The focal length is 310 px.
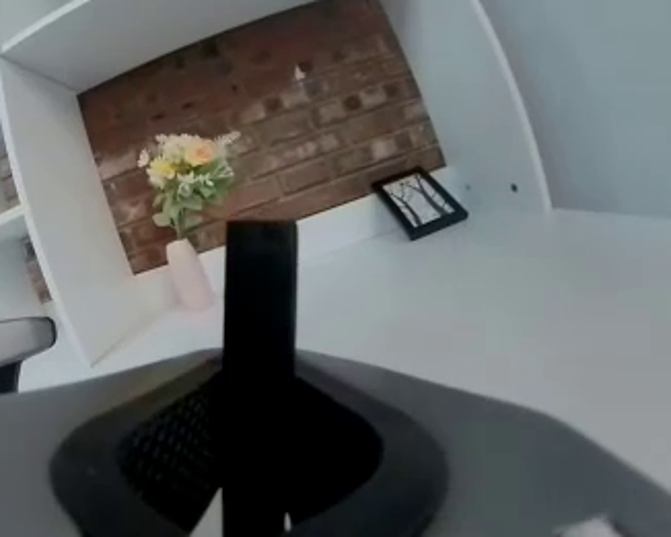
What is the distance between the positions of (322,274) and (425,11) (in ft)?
1.562

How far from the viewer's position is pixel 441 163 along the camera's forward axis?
2.323ft

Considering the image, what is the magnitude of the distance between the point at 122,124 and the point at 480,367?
748mm

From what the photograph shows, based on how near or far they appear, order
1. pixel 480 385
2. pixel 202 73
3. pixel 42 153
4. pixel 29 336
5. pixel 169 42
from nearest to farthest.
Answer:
pixel 29 336 < pixel 480 385 < pixel 42 153 < pixel 169 42 < pixel 202 73

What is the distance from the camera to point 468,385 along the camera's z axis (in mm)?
221

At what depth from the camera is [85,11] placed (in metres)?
0.236

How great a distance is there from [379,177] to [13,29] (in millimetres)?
778

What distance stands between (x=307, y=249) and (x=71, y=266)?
41.0 centimetres

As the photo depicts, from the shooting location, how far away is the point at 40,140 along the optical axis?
310 mm

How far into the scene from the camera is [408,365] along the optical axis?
26.1cm

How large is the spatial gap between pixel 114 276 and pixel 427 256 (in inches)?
20.47

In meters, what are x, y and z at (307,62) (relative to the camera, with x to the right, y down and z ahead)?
(-0.043, -0.446, 0.583)

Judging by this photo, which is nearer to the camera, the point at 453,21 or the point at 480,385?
the point at 480,385

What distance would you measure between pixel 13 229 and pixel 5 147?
33.7 centimetres

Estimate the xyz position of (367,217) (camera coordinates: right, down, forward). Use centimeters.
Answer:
(6.3, -9.6, 60.1)

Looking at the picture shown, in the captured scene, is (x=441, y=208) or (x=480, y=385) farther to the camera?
(x=441, y=208)

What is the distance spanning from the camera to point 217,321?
1.433ft

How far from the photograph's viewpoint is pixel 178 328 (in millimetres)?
444

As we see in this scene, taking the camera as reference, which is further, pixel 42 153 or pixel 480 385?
pixel 42 153

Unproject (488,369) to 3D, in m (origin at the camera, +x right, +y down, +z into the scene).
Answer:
(0.111, 0.075, 0.228)

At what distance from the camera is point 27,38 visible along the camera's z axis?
0.704 feet

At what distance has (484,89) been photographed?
1.356 feet

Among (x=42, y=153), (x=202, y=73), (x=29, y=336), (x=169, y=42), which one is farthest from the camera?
(x=202, y=73)
